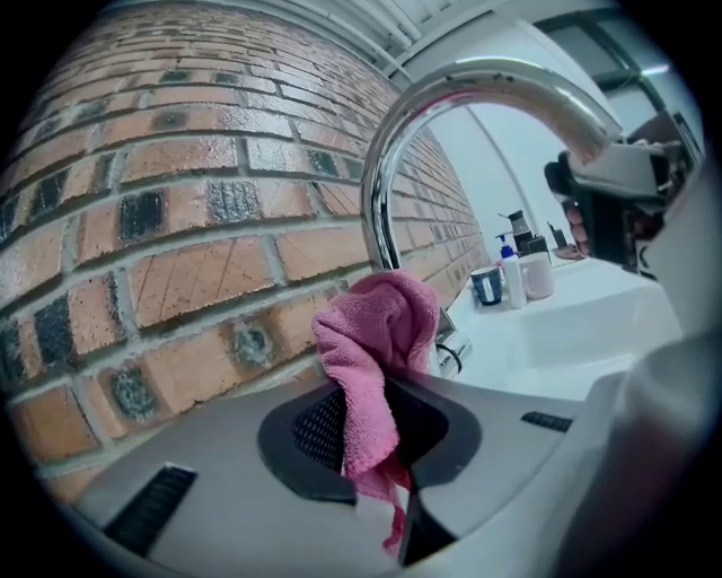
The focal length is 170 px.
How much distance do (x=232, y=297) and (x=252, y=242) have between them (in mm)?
49

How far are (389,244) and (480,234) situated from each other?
1277 millimetres

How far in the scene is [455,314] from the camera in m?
0.33

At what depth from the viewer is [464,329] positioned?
334 millimetres

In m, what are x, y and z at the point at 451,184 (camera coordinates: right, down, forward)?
(0.479, -0.549, 0.771)

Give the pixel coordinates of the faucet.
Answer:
[451,90]

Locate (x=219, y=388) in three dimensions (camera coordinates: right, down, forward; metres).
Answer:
(-0.101, 0.072, 0.088)

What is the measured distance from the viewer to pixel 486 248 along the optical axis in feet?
3.67

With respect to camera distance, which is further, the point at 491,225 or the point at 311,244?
the point at 491,225

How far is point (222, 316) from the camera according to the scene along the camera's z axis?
0.335 ft

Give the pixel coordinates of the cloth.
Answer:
[378, 329]

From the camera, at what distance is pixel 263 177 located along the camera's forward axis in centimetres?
13.9

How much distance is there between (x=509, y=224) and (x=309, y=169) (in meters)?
1.40

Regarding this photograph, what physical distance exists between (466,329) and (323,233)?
0.34 meters

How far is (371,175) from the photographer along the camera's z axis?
96 mm

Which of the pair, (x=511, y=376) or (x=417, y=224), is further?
(x=417, y=224)

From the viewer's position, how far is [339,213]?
198mm

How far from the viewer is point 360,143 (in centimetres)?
26.9

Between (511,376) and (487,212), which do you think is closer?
(511,376)
